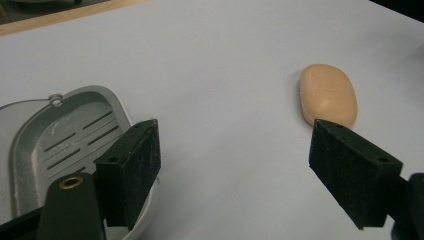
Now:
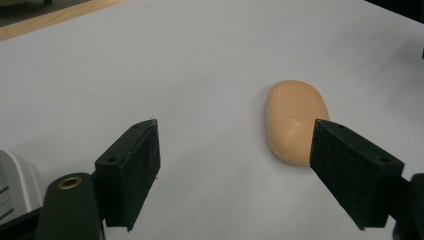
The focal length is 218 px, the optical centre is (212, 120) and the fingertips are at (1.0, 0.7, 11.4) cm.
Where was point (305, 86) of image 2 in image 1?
[334, 69]
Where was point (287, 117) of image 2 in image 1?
[319, 90]
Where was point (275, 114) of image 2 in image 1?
[309, 87]
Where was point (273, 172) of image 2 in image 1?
[305, 134]
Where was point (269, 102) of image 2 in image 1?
[303, 79]
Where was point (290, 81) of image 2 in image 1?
[321, 65]
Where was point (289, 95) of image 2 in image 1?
[320, 74]
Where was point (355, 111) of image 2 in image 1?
[377, 95]
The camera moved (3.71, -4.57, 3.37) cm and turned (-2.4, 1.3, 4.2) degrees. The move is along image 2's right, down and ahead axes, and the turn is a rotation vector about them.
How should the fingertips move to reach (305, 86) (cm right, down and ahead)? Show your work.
Match in image 1: (334, 69)
Lens distortion: small
Without the rotation = (334, 69) rotated by (2.4, -1.3, -4.2) degrees = (325, 51)
Disparity in y = 51 − 86 = -35 px
Pixels from centre = 51 − 120 = -69 px
Depth = (focal length × move down − pixels from centre × move ahead) ÷ disparity = (218 × (-4.57) − (-69) × 3.37) ÷ (-35) = (-996.26 − (-232.53)) ÷ (-35) = -763.73 ÷ (-35) = 21.8 cm
Right of the camera = (x − centre x) × depth ÷ focal length = (305 − 212) × 21.8 ÷ 218 = 9.3 cm
Down from the camera = (y − centre y) × depth ÷ focal length = (86 − 120) × 21.8 ÷ 218 = -3.4 cm
Offset = (right, down, depth) − fingertips = (9.3, -3.4, 21.8) − (1.0, 0.7, 11.4) = (8.3, -4.1, 10.4) cm
Would closing now pinch that exact spot? no
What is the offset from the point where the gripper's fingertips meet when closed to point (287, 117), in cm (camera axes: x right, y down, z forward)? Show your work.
Match in image 1: (319, 90)
Lens distortion: small
Without the rotation = (319, 90) rotated by (2.4, -1.3, -4.2) degrees = (311, 73)
Disparity in y = 73 − 117 = -44 px
Pixels from centre = 73 − 120 = -47 px
Depth = (focal length × move down − pixels from centre × move ahead) ÷ disparity = (218 × (-4.57) − (-47) × 3.37) ÷ (-44) = (-996.26 − (-158.39)) ÷ (-44) = -837.87 ÷ (-44) = 19.0 cm
Right of the camera = (x − centre x) × depth ÷ focal length = (287 − 212) × 19.0 ÷ 218 = 6.5 cm
Down from the camera = (y − centre y) × depth ÷ focal length = (117 − 120) × 19.0 ÷ 218 = -0.3 cm
Offset = (right, down, depth) − fingertips = (6.5, -0.3, 19.0) − (1.0, 0.7, 11.4) = (5.5, -1.0, 7.6) cm
Would closing now pinch that exact spot? no
